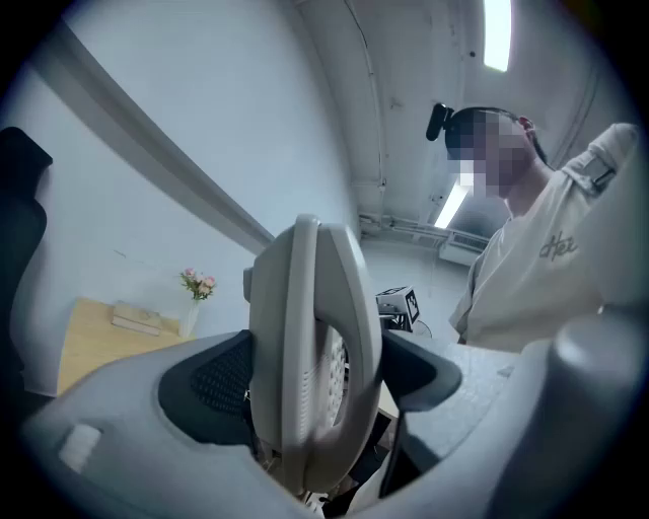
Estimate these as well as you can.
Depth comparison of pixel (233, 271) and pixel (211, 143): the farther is pixel (233, 271).
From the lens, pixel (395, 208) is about 264 cm away.
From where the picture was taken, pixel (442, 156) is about 147 cm away.
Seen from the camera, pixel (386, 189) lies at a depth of 234 cm.
